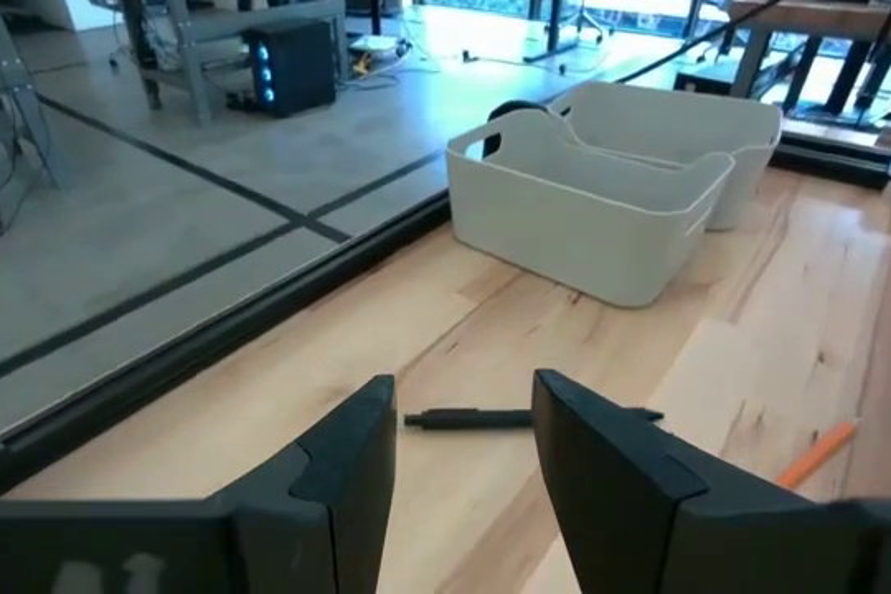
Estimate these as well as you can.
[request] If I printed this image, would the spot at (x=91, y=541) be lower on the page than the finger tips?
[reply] Yes.
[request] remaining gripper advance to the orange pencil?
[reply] 15.3 cm.
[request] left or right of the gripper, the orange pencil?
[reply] Right.
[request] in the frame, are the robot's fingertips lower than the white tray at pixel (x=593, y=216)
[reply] Yes.
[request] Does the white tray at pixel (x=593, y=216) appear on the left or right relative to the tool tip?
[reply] Right.
